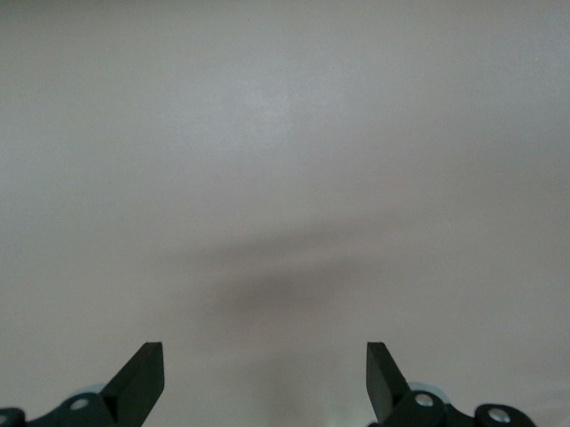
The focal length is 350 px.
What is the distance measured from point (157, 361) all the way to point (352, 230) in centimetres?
48.4

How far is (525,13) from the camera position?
1.799ft

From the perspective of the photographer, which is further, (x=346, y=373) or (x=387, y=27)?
(x=346, y=373)

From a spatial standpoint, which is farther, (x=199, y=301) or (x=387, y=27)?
(x=199, y=301)

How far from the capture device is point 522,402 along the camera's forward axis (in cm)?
68.0

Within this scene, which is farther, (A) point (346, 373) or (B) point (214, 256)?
(A) point (346, 373)

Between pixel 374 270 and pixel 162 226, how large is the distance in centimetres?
37.9

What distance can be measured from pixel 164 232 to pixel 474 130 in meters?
0.555

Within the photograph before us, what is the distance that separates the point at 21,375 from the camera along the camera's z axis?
62.8 cm

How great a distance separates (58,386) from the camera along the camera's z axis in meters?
0.635

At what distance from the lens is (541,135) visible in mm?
585

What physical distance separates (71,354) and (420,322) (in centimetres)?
64.5

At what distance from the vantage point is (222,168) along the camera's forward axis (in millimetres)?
575

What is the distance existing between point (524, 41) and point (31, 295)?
3.074ft

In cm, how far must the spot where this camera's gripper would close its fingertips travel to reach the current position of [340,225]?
45.0

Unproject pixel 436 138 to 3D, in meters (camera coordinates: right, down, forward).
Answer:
(0.252, -0.134, 0.580)

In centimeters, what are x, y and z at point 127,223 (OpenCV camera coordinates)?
(-27.2, 1.1, 58.5)

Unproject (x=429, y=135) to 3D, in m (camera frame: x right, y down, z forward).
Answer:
(0.239, -0.138, 0.578)

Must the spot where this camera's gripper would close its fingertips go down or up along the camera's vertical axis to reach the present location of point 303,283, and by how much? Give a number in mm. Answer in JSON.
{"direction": "down", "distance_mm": 56}

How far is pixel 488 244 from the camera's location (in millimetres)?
617

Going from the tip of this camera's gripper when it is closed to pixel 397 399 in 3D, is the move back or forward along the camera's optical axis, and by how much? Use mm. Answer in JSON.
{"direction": "back", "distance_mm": 51}

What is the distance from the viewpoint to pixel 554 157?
1.944 ft

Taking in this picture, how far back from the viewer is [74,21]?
0.526 m

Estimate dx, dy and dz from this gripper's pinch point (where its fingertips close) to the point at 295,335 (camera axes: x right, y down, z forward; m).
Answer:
(0.024, 0.156, 0.471)

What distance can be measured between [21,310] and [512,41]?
95.0 centimetres
